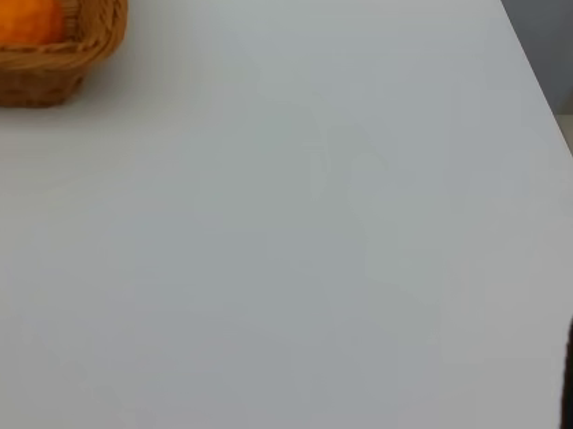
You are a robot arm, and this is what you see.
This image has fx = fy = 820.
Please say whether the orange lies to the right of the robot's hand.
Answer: no
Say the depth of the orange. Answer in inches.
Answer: 20.1 inches from the camera.
